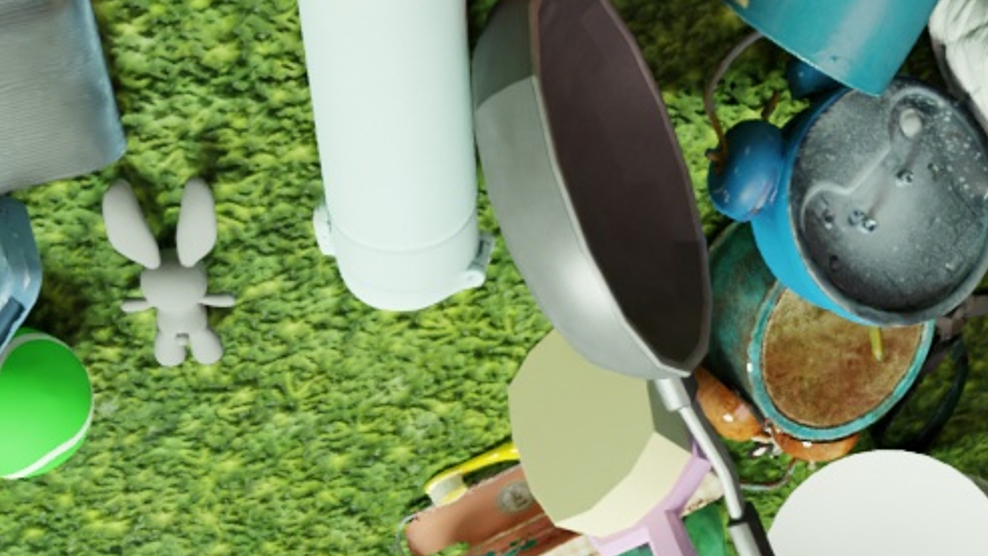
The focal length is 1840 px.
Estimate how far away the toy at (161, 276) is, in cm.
80.5
